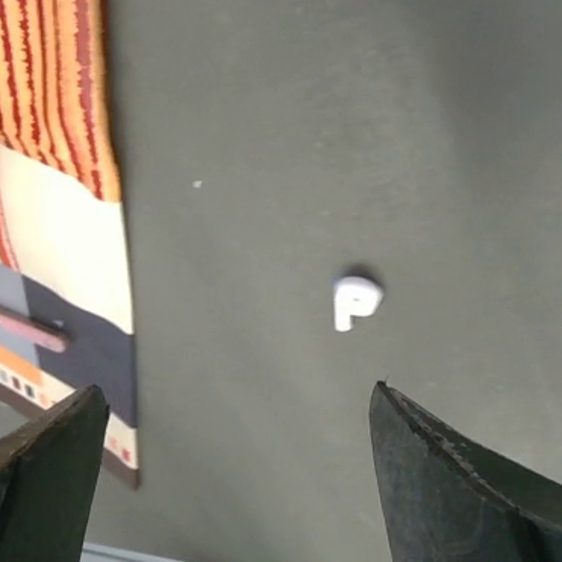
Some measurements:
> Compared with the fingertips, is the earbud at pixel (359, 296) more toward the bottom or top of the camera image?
top
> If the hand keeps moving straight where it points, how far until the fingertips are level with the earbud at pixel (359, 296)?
3 in
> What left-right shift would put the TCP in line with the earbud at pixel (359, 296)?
right by 2 in
